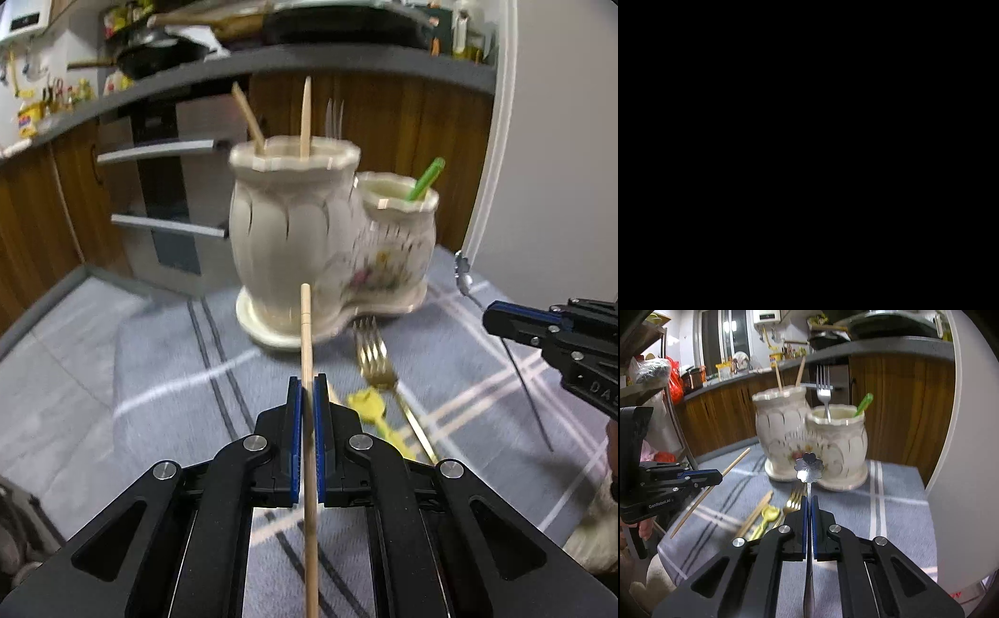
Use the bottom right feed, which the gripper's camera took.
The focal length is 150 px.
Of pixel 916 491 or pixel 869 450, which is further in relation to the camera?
pixel 869 450

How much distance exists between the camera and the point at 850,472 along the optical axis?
217mm

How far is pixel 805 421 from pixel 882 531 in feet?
0.595

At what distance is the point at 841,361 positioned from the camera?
19.02 inches

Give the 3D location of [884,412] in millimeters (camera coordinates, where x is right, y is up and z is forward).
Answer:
(245, 169, 395)

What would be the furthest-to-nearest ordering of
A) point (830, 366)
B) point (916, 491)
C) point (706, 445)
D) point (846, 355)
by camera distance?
point (706, 445)
point (830, 366)
point (846, 355)
point (916, 491)

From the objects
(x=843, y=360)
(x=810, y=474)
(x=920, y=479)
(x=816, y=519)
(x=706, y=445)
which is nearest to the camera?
(x=816, y=519)

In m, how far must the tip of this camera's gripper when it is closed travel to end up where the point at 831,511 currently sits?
0.091

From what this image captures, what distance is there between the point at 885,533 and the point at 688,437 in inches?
70.94

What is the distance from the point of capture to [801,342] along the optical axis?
33.34 inches

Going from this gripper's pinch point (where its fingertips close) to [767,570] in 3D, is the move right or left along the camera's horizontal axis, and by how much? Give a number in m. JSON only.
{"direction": "left", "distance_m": 0.019}

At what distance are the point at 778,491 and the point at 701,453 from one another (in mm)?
1628

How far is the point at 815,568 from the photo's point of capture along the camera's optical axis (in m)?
0.140

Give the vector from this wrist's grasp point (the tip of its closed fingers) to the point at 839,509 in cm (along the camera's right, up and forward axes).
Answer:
(4.7, -2.9, 7.9)

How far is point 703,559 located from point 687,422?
1.594 m

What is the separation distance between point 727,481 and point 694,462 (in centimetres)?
73.6

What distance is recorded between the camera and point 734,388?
1.169 meters

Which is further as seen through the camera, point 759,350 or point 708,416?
point 759,350

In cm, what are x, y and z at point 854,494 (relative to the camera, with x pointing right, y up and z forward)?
(7.7, -4.7, 22.8)

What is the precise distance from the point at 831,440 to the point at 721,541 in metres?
0.216

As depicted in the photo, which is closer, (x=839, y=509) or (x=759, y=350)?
(x=839, y=509)

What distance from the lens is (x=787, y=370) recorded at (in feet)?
3.672

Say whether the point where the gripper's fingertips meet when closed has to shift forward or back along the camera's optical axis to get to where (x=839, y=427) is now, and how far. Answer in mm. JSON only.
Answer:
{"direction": "forward", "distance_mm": 43}

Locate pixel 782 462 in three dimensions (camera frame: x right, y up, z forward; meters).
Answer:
(-0.042, 0.006, 0.233)

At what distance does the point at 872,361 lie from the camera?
34.2 cm

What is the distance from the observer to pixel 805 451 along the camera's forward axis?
20.8 centimetres

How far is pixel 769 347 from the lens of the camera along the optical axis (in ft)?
4.590
